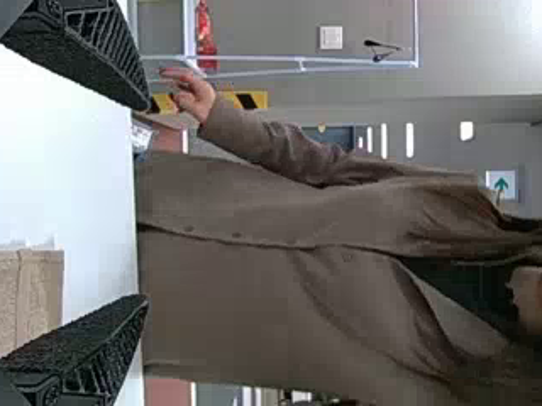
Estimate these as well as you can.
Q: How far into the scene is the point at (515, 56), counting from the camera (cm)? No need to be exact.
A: Roughly 185 centimetres from the viewpoint.
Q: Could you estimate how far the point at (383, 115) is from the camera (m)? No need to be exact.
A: Maybe 2.38 metres.
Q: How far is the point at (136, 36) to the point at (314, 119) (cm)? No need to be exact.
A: Estimated: 118 centimetres.
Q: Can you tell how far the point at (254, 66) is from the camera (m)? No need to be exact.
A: 2.01 metres from the camera.
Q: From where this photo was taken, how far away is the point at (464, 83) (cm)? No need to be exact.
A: The camera is 189 centimetres from the point at (464, 83).
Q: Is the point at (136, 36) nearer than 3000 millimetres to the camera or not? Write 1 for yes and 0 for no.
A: 1
